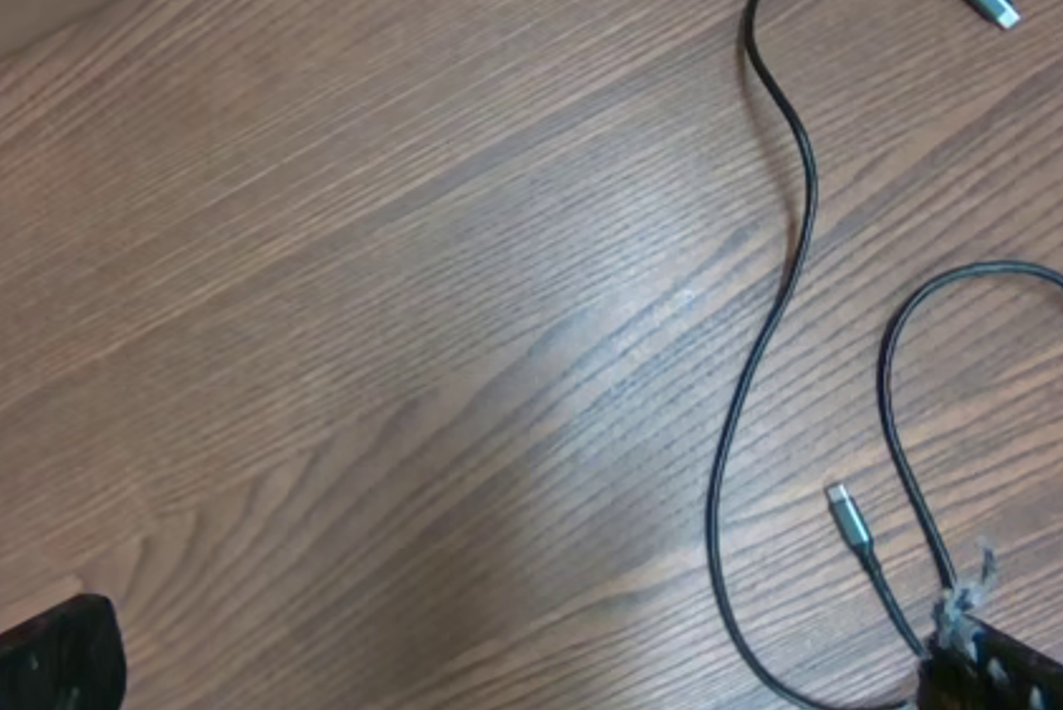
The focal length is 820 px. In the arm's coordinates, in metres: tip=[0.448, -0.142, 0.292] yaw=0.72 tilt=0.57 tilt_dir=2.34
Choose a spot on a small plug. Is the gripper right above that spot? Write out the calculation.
Small plug: at (988, 1)
Where the gripper would land: (550, 500)
Gap right in the image ≈ 0.212 m
Gap up in the image ≈ 0.241 m
Image right, in the arm's axes = (cos(yaw), sin(yaw)) = (cos(0.72), sin(0.72)) = (0.752, 0.659)
Image up, in the arm's axes = (-sin(yaw), cos(yaw)) = (-0.659, 0.752)
Move = gap right × image right + gap up × image up = 0.212 × (0.752, 0.659) + 0.241 × (-0.659, 0.752) = (0.001, 0.321) m
Goal = tip + move = (0.448, -0.142) + (0.001, 0.321) = (0.449, 0.179) m
Distance to move = √(0.001² + 0.321²) = 0.321 m
Lined up (within 0.02 m)? 0.321 ≥ 0.02, so no
